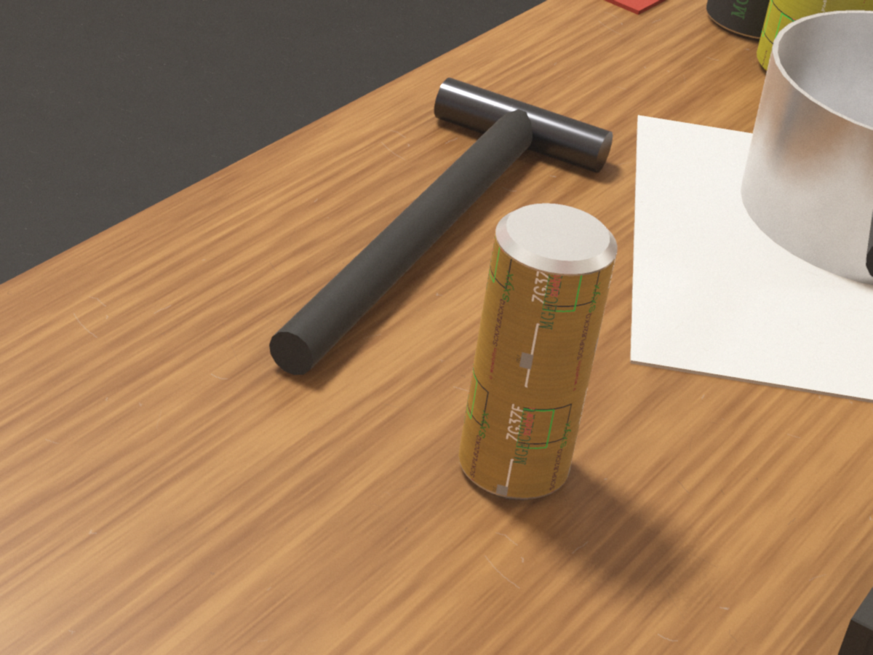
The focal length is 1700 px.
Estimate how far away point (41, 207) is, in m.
2.35
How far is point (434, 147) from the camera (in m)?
1.04
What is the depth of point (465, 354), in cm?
87.6
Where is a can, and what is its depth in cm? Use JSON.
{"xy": [535, 348], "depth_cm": 73.3}
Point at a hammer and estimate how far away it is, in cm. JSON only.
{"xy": [436, 210], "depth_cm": 94.1}
